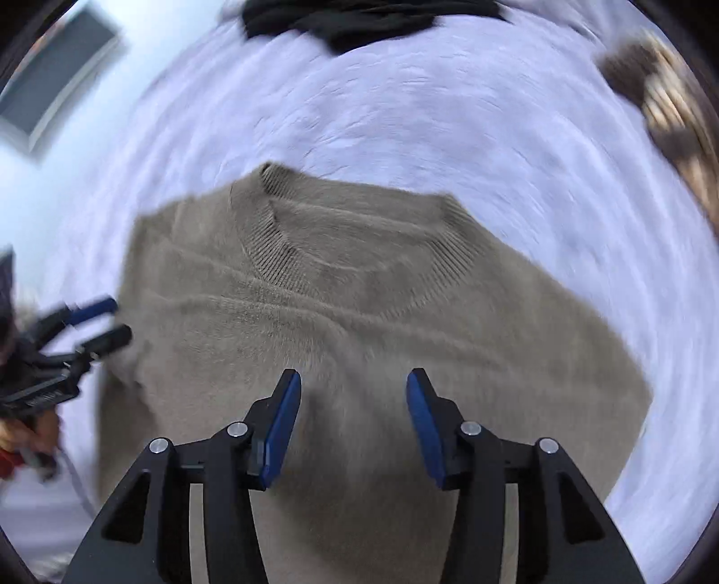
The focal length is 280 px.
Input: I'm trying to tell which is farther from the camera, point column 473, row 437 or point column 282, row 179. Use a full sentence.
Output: Comparing point column 282, row 179 and point column 473, row 437, the more distant object is point column 282, row 179.
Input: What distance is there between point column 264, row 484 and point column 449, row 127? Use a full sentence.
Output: Point column 264, row 484 and point column 449, row 127 sit about 0.248m from each other.
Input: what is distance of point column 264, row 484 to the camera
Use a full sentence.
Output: Point column 264, row 484 has a depth from the camera of 0.064m.
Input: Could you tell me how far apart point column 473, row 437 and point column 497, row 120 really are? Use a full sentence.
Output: The distance of point column 473, row 437 from point column 497, row 120 is about 0.238m.
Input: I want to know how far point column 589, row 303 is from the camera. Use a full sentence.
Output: Looking through the camera, point column 589, row 303 is about 0.132m away.
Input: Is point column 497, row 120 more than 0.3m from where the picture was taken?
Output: no
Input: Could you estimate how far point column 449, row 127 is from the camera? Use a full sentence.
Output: The camera is separated from point column 449, row 127 by 0.179m.
